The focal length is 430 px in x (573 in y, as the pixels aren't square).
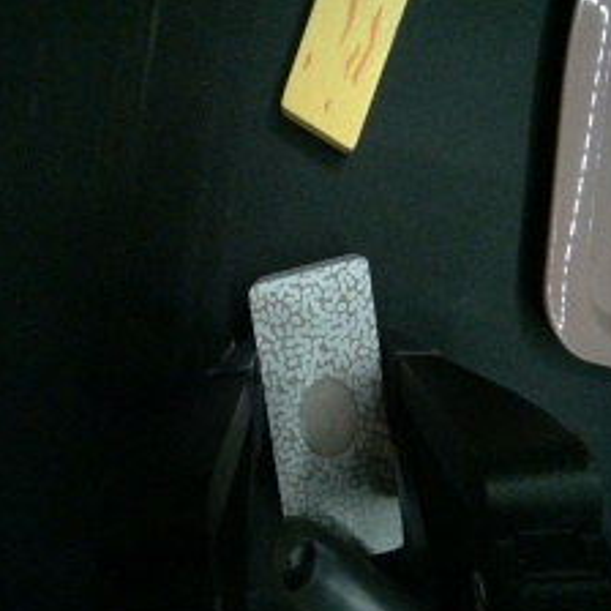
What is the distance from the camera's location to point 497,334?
0.143 meters

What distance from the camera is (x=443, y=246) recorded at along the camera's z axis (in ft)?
0.460

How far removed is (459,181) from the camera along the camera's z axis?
139 millimetres

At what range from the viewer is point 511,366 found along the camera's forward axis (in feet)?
0.473

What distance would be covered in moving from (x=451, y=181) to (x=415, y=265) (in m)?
0.024

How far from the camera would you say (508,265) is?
14.2 cm

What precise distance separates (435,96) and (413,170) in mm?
19

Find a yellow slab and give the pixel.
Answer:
[358,53]

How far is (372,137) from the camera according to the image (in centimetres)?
13.7

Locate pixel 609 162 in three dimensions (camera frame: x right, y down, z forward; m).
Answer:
(0.098, -0.035, 0.138)

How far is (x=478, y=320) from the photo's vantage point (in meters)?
0.142

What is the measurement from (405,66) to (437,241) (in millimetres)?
43

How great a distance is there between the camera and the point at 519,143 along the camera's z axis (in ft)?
0.457

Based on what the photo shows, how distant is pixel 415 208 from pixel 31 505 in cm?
14.7

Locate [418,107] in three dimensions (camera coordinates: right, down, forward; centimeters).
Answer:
(3.6, -4.8, 13.7)
